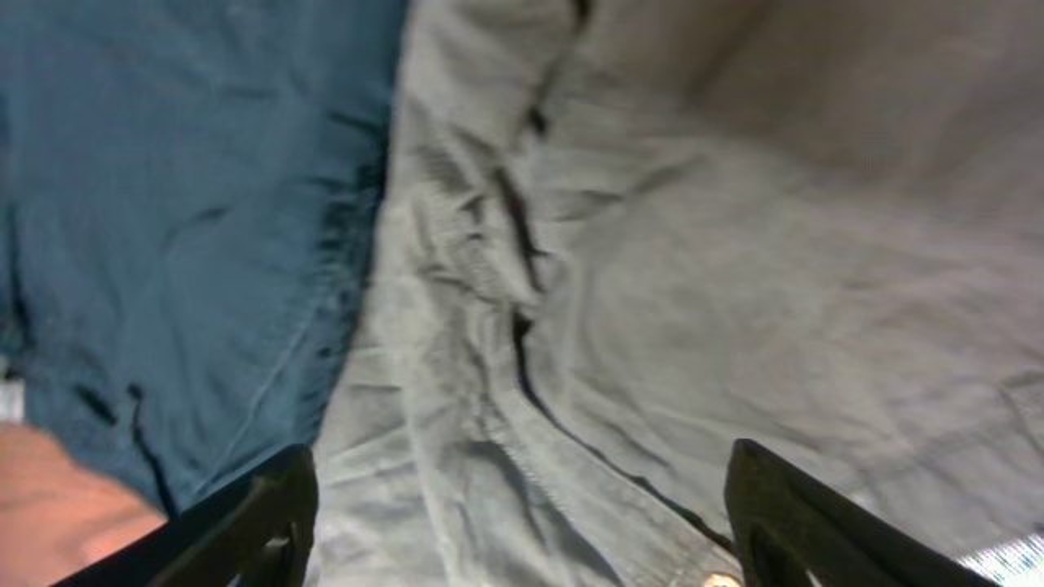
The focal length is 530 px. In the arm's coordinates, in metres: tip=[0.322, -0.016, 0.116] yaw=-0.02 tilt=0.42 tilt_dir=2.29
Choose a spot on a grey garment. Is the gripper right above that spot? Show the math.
Grey garment: pixel (708, 255)
Spot straight below the gripper: (606, 343)
Offset right in the image ≈ 0.037 m
Offset up in the image ≈ 0.037 m
Image right, in the arm's axes = (cos(yaw), sin(yaw)) = (cos(-0.02), sin(-0.02)) = (1.000, -0.020)
Image up, in the arm's axes = (-sin(yaw), cos(yaw)) = (0.020, 1.000)
Move = offset right × image right + offset up × image up = 0.037 × (1.000, -0.020) + 0.037 × (0.020, 1.000) = (0.038, 0.036) m
Goal = tip + move = (0.322, -0.016) + (0.038, 0.036) = (0.360, 0.020) m
Length of the move = √(0.038² + 0.036²) = 0.052 m
Lined up (within 0.02 m)? 0.052 ≥ 0.02, so no
